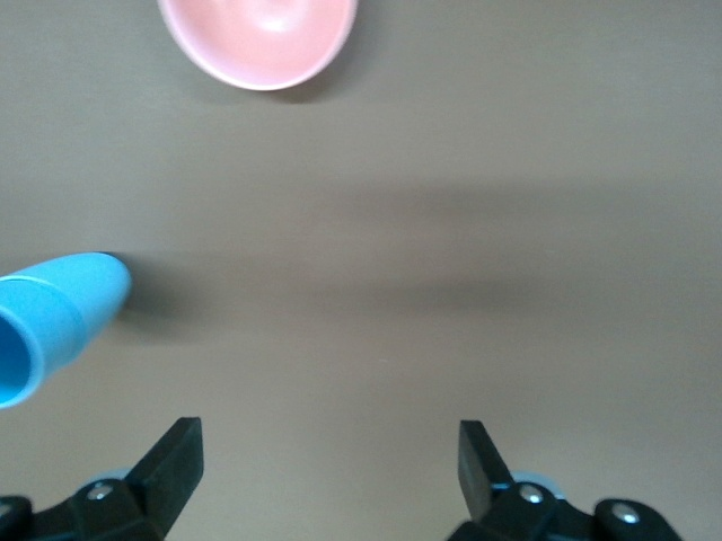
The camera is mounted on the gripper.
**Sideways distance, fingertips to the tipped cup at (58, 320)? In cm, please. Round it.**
Left 20 cm

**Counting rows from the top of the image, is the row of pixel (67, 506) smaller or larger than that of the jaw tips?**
Larger

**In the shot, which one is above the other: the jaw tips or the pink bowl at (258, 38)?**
The pink bowl at (258, 38)

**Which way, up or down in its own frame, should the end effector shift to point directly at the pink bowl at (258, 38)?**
Up

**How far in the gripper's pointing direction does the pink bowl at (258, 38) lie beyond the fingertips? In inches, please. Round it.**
Roughly 8 in

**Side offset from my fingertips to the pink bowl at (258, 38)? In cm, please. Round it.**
Left 7 cm

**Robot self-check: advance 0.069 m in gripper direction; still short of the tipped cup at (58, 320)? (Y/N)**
Y

